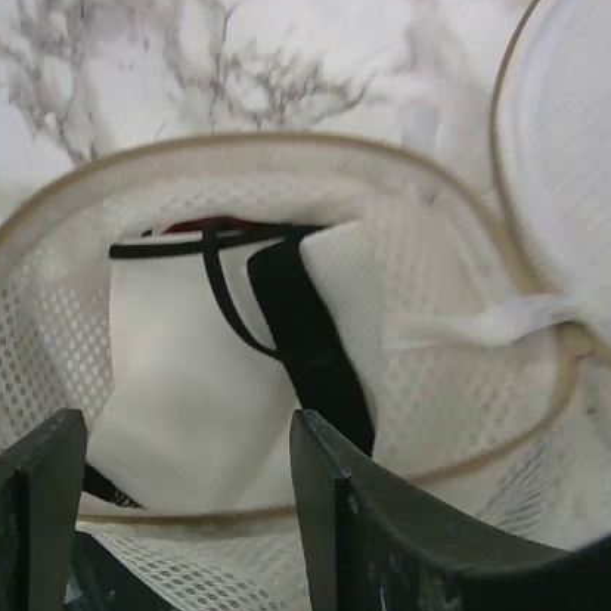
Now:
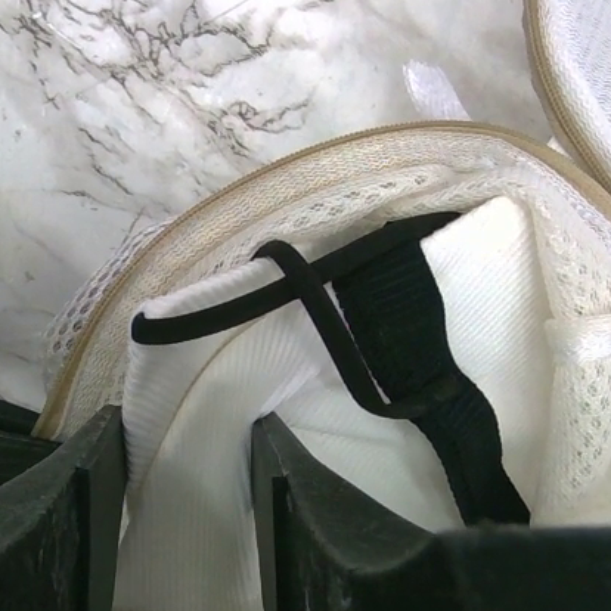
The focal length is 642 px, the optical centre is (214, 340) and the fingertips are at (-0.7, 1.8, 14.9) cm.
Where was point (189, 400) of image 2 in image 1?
[125, 294]
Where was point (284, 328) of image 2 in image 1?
[190, 267]
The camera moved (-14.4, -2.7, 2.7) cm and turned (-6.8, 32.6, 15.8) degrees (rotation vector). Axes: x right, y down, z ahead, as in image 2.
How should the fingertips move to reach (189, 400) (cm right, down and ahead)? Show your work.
Match in image 1: (125, 294)
Lens distortion: small
Corrected for the turn = (125, 294) rotated by (6.8, -32.6, -15.8) degrees = (-362, 286)
Shift in x = -362 − 189 = -551 px
Pixels from centre = -362 − 214 = -576 px
Depth = (focal length × move right − pixels from centre × move ahead) / shift = (642 × (-14.4) − (-576) × 2.7) / (-551) = (-9244.8 − (-1555.2)) / (-551) = -7689.6 / (-551) = 14.0 cm
Right of the camera = (x − centre x) × depth / focal length = (189 − 214) × 14.0 / 642 = -0.5 cm
Down from the camera = (y − centre y) × depth / focal length = (400 − 340) × 14.0 / 642 = 1.3 cm
From the fingertips = (right, down, depth) − fingertips = (-0.5, 1.3, 14.0) − (-0.7, 1.8, 14.9) = (0.2, -0.5, -0.9) cm
If I closed now, would that point be between the fingertips? maybe
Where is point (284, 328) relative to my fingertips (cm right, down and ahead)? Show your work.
Match in image 1: (190, 267)
Lens distortion: small
Corrected for the turn = (190, 267) rotated by (6.8, -32.6, -15.8) degrees = (-271, 233)
Shift in x = -271 − 284 = -555 px
Pixels from centre = -271 − 214 = -485 px
Depth = (focal length × move right − pixels from centre × move ahead) / shift = (642 × (-14.4) − (-485) × 2.7) / (-555) = (-9244.8 − (-1309.5)) / (-555) = -7935.3 / (-555) = 14.3 cm
Right of the camera = (x − centre x) × depth / focal length = (284 − 214) × 14.3 / 642 = 1.6 cm
Down from the camera = (y − centre y) × depth / focal length = (328 − 340) × 14.3 / 642 = -0.3 cm
From the fingertips = (right, down, depth) − fingertips = (1.6, -0.3, 14.3) − (-0.7, 1.8, 14.9) = (2.3, -2.1, -0.6) cm
If I closed now, would that point be between the fingertips? no
